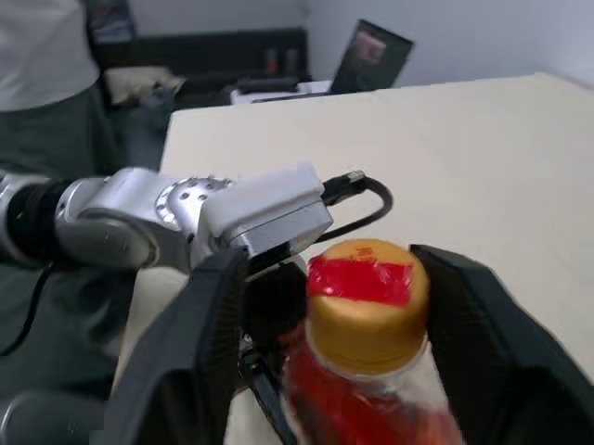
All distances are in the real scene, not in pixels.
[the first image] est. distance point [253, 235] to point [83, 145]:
967 mm.
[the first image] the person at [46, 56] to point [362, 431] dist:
1059 mm.
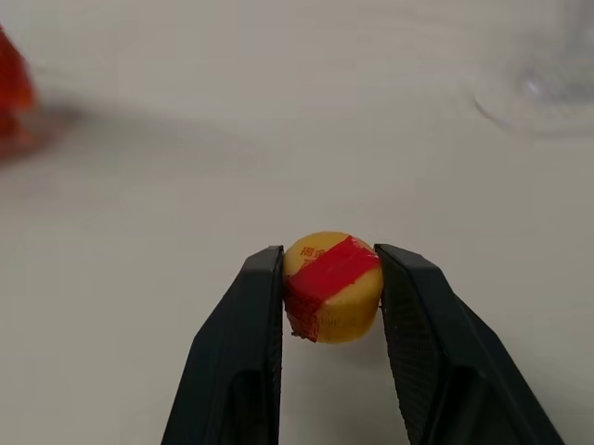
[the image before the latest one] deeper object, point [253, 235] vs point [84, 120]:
Point [84, 120].
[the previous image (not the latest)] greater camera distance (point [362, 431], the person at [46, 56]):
The person at [46, 56].
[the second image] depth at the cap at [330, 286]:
85 mm.
